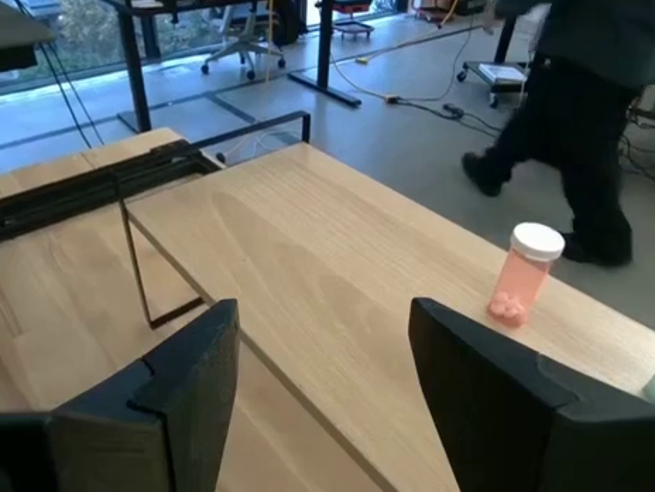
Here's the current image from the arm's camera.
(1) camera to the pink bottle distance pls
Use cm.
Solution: 26.2 cm.
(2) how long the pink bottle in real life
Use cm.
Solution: 6.6 cm.
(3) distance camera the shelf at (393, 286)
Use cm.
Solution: 30.7 cm.
